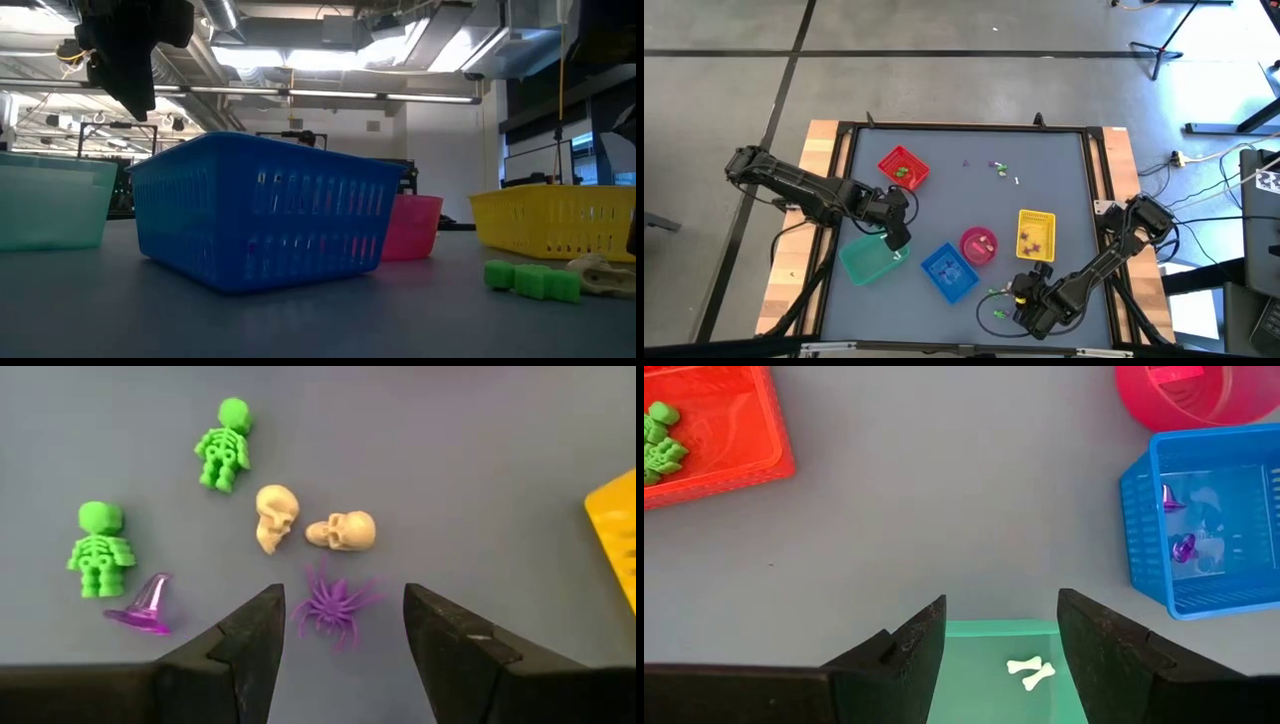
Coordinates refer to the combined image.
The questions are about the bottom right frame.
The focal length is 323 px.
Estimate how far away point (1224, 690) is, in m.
0.04
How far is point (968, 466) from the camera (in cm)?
23.8
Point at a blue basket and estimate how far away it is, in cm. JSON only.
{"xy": [1241, 565], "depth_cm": 25.3}
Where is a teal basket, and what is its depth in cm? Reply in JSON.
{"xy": [992, 634], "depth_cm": 21.0}
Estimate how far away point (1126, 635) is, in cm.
6.9
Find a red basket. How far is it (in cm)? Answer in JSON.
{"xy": [743, 426], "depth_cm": 21.9}
